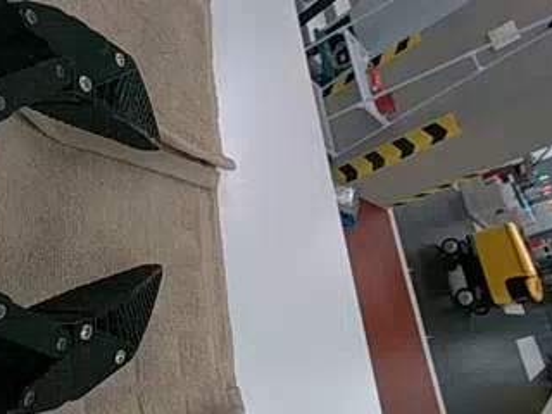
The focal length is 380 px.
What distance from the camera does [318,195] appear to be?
1.527ft

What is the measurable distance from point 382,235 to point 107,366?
111.44 inches

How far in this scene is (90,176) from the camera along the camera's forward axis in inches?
9.30

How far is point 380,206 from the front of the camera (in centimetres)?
289.4

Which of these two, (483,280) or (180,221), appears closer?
(180,221)

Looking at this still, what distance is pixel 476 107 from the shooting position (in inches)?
75.16

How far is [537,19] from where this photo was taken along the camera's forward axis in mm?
1797

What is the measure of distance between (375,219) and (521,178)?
8.922 metres

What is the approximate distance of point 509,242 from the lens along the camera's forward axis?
11.222 feet

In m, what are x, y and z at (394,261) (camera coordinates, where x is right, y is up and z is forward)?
(0.910, -0.416, 2.833)

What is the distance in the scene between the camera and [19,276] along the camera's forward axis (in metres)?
0.190

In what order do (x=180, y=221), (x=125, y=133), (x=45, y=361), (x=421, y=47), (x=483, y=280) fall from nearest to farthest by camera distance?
(x=45, y=361) → (x=125, y=133) → (x=180, y=221) → (x=421, y=47) → (x=483, y=280)

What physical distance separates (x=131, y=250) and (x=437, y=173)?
2534 millimetres

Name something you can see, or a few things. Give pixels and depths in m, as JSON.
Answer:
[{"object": "towel", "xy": [88, 216], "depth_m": 0.227}]

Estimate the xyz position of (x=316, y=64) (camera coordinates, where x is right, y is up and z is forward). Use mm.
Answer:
(308, 1070, 2788)

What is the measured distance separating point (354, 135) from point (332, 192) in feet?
6.391

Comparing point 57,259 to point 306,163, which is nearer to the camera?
point 57,259

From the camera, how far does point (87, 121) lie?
0.599ft
